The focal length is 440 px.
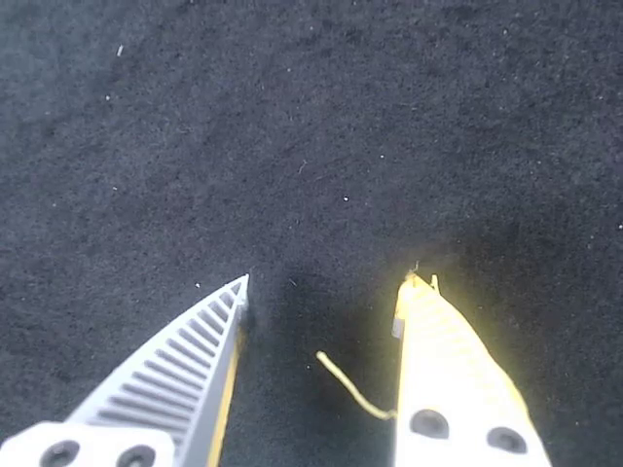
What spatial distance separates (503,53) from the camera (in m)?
0.145

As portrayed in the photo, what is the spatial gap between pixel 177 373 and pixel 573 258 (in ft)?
0.451

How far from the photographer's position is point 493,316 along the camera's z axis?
0.155 metres

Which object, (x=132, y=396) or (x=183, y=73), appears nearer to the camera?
(x=132, y=396)

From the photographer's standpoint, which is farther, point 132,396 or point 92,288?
point 92,288

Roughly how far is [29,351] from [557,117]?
193 mm

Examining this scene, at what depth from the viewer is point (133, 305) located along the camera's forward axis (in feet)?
0.485

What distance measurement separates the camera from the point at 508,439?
0.250 ft

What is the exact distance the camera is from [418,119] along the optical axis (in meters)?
0.146

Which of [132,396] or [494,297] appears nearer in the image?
[132,396]

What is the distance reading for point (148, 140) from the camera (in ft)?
0.467

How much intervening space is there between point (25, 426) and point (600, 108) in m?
0.223

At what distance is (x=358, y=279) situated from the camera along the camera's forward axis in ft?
0.494

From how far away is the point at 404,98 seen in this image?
14.5 cm

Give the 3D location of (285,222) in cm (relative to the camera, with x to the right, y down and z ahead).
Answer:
(-0.5, -0.2, 14.7)

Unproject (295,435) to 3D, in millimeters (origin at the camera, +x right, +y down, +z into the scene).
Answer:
(-2, 73, 155)

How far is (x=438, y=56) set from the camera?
14.4cm

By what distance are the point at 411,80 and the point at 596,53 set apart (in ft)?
0.209

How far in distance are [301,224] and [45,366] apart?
98 millimetres

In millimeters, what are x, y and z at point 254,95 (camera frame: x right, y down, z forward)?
(-15, -42, 143)

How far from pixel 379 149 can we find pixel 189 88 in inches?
2.54
